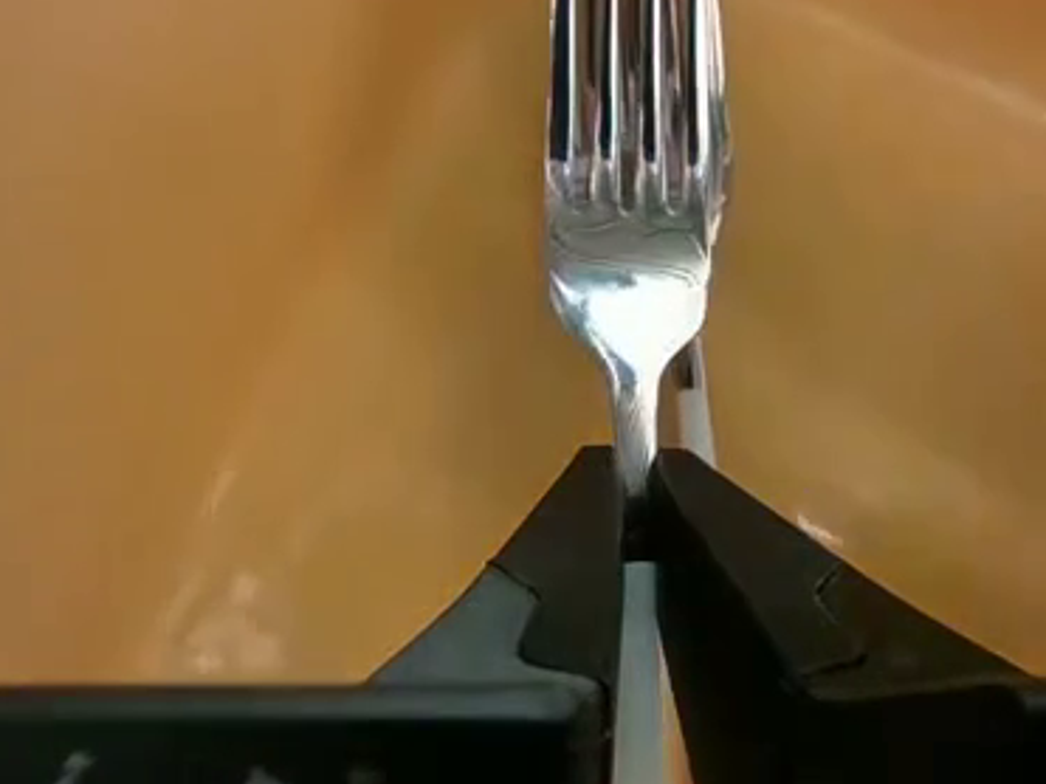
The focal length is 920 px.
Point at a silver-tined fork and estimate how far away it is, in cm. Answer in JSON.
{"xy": [638, 119], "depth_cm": 11.8}
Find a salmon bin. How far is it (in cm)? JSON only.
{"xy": [136, 379], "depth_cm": 11.1}
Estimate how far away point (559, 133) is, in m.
0.119
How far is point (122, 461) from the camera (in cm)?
11.6
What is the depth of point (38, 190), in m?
0.086
